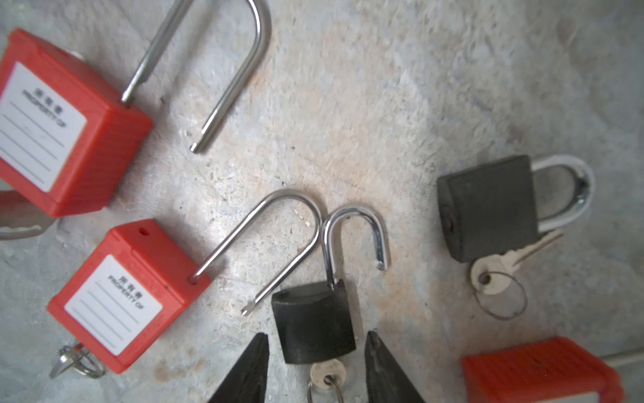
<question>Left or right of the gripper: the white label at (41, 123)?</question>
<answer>left</answer>
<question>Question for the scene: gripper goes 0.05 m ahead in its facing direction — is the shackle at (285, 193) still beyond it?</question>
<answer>no</answer>
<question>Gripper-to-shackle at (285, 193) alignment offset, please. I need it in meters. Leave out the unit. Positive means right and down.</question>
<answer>-0.009, -0.053</answer>
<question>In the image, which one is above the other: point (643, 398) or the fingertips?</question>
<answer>the fingertips</answer>
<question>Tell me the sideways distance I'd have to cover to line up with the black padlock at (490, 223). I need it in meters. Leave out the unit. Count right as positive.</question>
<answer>0.067</answer>
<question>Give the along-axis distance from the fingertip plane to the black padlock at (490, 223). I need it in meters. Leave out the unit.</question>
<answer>0.011</answer>
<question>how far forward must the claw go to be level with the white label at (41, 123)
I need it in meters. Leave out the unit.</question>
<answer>0.021</answer>
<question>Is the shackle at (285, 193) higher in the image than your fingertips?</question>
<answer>yes</answer>
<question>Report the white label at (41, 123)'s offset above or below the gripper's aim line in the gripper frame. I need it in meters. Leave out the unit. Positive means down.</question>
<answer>-0.079</answer>
